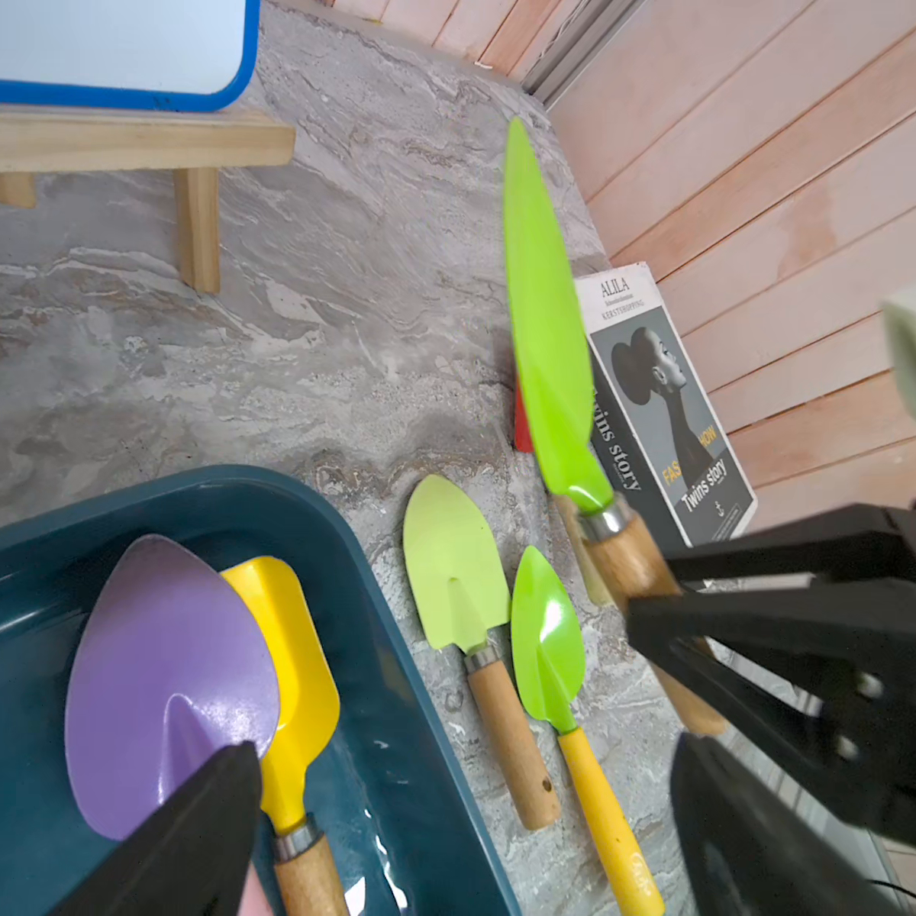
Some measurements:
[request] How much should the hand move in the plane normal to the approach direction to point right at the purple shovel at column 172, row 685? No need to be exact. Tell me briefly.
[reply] Move 0.11 metres left and 0.07 metres down.
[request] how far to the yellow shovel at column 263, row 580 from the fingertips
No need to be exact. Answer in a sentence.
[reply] The straight-line distance between the gripper tips and the yellow shovel at column 263, row 580 is 0.14 metres.
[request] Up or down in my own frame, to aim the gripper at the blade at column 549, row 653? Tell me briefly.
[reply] Move the gripper down.
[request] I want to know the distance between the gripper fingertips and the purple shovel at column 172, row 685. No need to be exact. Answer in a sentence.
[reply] From the fingertips, the distance to the purple shovel at column 172, row 685 comes to 0.15 metres.
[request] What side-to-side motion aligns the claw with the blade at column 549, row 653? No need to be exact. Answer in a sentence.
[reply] Seen from the wrist camera, the blade at column 549, row 653 is offset from the fingertips by 0.06 metres right.
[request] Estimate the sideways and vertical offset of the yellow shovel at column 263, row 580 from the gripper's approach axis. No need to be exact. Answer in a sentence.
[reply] It's 0.08 metres left and 0.04 metres down in the gripper's frame.
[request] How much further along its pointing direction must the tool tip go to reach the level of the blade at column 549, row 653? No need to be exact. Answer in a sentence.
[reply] Moving straight along its axis, the tool tip reaches the level of the blade at column 549, row 653 after 0.20 metres.
